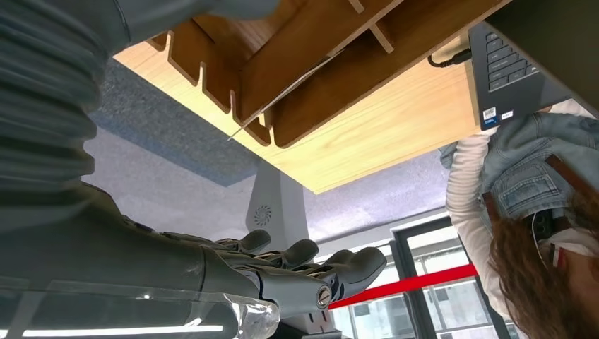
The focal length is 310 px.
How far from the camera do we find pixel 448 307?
301.3 centimetres

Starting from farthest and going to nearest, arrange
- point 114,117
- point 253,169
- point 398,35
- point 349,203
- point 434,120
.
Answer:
point 349,203 > point 253,169 > point 114,117 > point 434,120 > point 398,35

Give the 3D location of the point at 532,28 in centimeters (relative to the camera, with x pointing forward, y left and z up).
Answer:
(19.7, -15.3, 9.5)

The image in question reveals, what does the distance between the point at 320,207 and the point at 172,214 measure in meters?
1.246

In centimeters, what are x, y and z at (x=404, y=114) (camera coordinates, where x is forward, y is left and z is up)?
(43.1, -15.0, 8.3)

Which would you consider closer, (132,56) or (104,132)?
(132,56)

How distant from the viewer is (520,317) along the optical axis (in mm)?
571

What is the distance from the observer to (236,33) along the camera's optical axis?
0.216 metres

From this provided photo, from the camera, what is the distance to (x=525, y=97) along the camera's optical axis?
41.0 cm

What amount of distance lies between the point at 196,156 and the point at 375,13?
1.757 meters

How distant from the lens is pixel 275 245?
1.208 meters

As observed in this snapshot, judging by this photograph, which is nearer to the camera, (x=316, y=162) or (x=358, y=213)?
(x=316, y=162)

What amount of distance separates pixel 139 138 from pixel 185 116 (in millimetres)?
315

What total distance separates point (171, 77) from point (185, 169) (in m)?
1.676

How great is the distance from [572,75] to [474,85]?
0.239 metres

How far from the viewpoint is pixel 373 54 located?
7.02 inches

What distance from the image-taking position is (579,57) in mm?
163

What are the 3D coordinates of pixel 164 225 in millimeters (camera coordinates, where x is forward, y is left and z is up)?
(2600, 1148, -452)

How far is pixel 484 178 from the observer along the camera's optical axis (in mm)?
723

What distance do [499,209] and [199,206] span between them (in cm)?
210.4

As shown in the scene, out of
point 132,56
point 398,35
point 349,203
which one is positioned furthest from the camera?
point 349,203

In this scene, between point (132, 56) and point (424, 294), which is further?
point (424, 294)

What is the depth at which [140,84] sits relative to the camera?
127.2 centimetres
